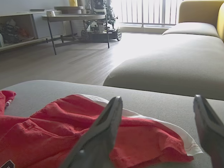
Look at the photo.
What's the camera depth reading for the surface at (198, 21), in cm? approx. 246.1 cm
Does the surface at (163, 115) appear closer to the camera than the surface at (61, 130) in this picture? no
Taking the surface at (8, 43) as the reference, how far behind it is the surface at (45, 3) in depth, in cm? approx. 72.1 cm
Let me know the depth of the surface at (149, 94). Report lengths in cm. approx. 47.9 cm
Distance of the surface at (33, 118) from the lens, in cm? approx. 34.2 cm
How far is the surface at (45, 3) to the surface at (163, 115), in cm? approx. 333.3 cm
